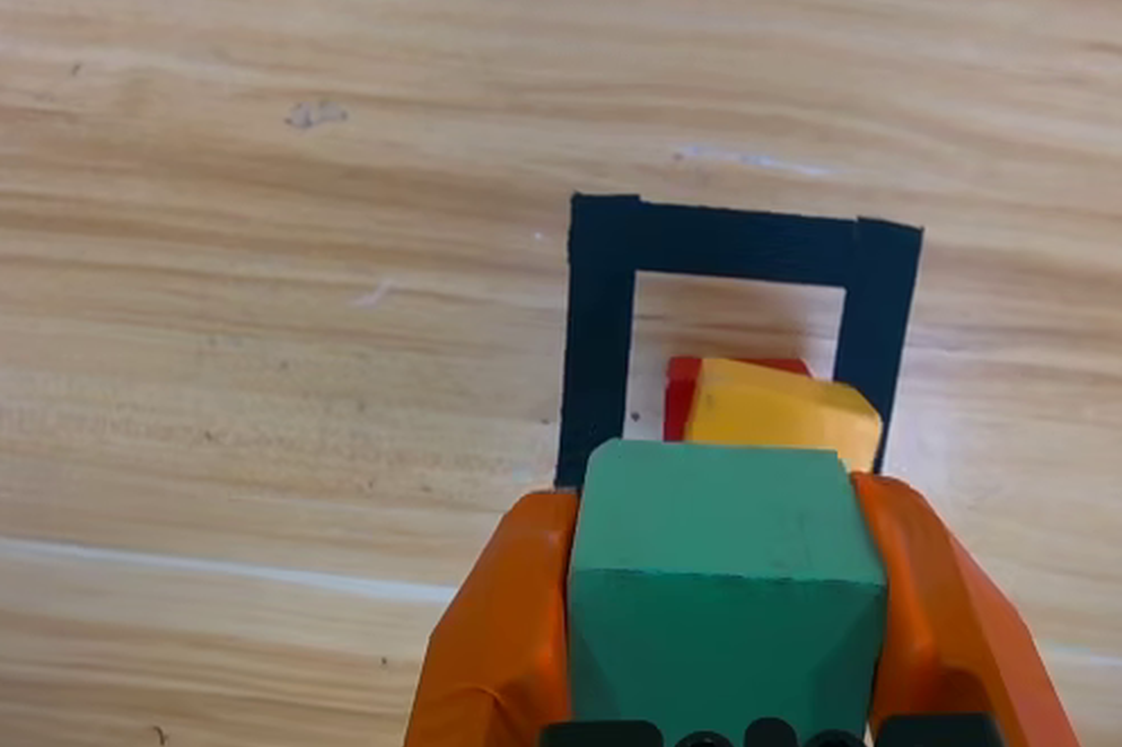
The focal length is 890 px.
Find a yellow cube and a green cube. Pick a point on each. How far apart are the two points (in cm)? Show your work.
Yellow cube: pixel (750, 407), depth ≈ 18.9 cm
Green cube: pixel (725, 576), depth ≈ 11.2 cm
Gap across the image ≈ 2.9 cm
Depth gap = 18.9 - 11.2 = 7.7 cm
Distance = sqrt(gap across the image^2 + depth gap^2) = sqrt(2.9^2 + 7.7^2) = 8.2 cm
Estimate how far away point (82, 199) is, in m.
0.266
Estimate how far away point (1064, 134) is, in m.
0.248
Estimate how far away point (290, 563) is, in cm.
29.7
